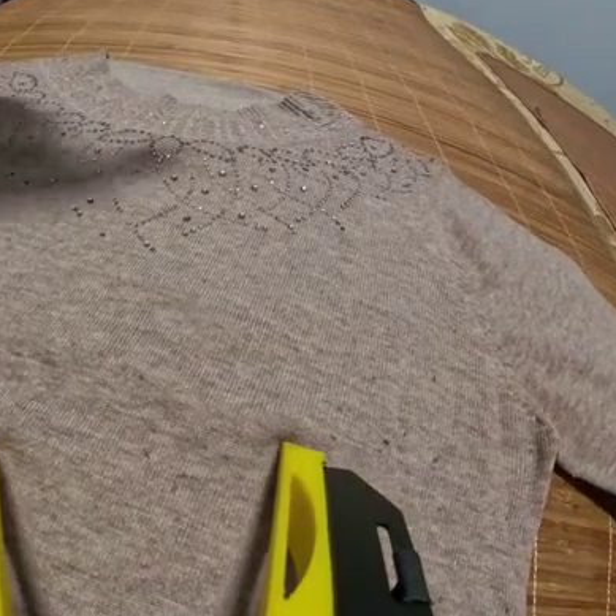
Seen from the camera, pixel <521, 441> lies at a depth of 21.0 centimeters.
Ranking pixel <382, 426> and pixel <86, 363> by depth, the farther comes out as pixel <382, 426>.
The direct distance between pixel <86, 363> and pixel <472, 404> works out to 17.6 centimeters.
